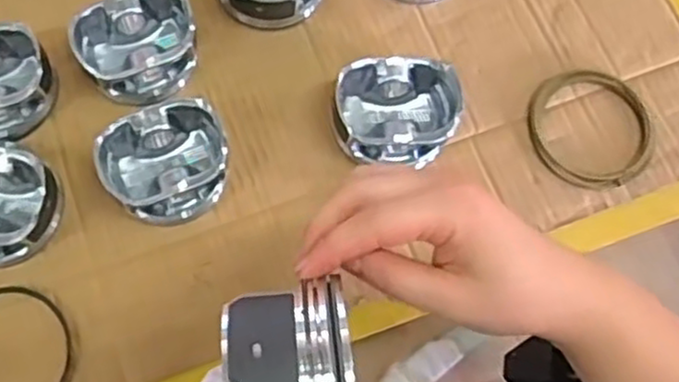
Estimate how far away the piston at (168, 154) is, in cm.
48.8
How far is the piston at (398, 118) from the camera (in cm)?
50.3
